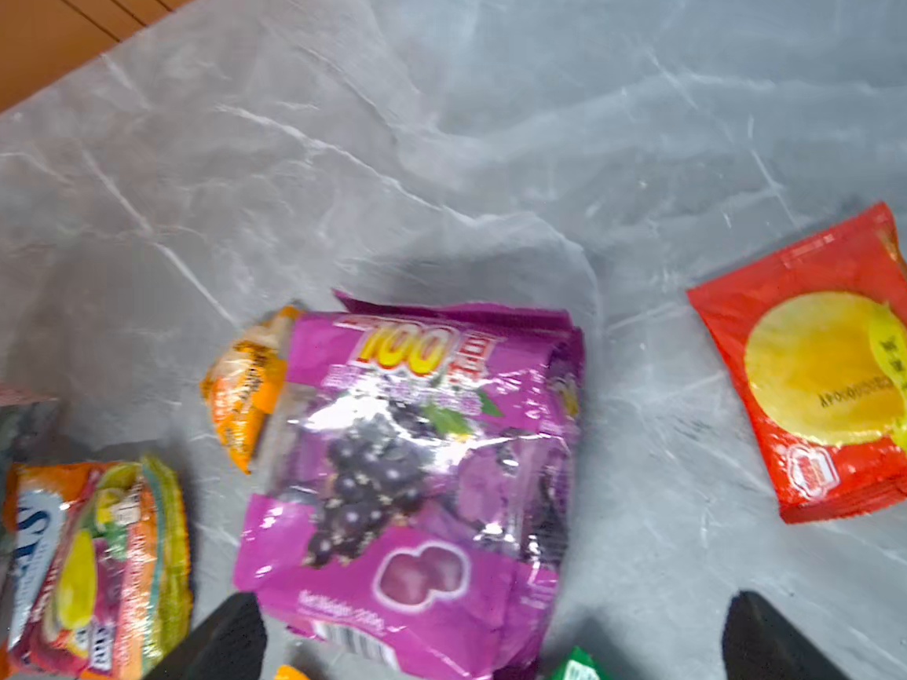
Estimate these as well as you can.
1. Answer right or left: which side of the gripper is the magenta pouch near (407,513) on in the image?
left
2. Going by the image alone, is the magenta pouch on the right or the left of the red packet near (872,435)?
left
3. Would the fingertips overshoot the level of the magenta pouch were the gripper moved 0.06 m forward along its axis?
No.
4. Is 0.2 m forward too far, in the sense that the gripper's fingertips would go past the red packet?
Yes.
